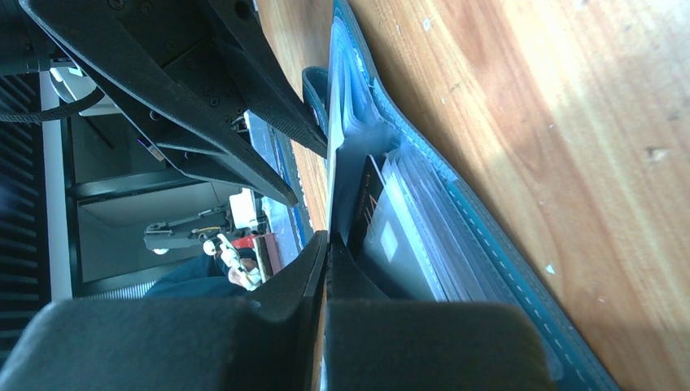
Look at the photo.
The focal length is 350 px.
- depth of point [135, 362] (centimeters): 3.0
- distance camera to point [195, 24] (centimeters): 17.3
- point [496, 63] depth from viewpoint (centimeters): 7.4
- direct distance point [364, 151]–point [74, 167] (centimeters): 441.5
- range to point [364, 151] (centimeters): 10.9
- 3D dist point [365, 107] to point [135, 362] (centimeters): 9.7
- farther from lens, point [74, 167] or point [365, 107]: point [74, 167]
- camera range to point [587, 372] (centimeters): 6.3
